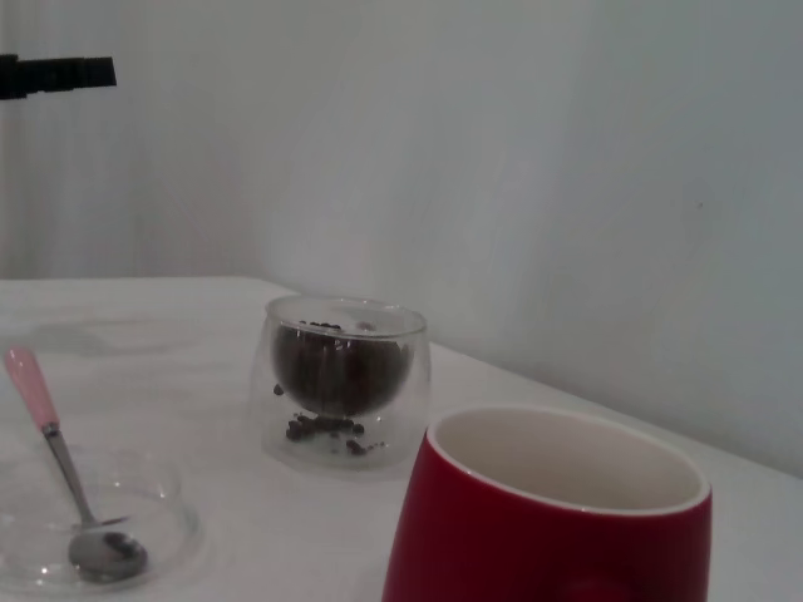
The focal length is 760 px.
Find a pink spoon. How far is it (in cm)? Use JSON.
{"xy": [58, 452], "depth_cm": 33.7}
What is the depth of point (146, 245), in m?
1.013
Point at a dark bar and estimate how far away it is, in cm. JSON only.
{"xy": [57, 73], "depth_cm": 48.6}
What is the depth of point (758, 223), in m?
0.470
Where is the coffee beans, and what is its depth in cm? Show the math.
Pixel: (341, 365)
Opposite edges: (271, 354), (395, 390)
Apparent span = sqrt((395 - 271)**2 + (390 - 354)**2) = 129 px
True span ~ 6.6 cm
Depth = focal length * true span / apparent span = 760 * 6.6 / 129 = 38.9 cm
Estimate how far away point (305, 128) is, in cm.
76.7
